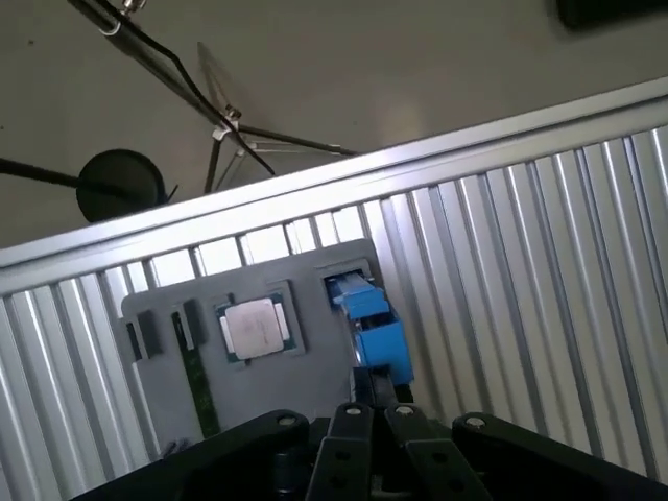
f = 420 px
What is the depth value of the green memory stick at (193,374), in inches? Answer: 12.4 in.
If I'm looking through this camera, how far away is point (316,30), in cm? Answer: 110.7 cm.
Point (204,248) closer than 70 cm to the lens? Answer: Yep.
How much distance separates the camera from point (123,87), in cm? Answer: 111.6 cm.
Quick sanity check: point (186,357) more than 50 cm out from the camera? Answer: Nope.
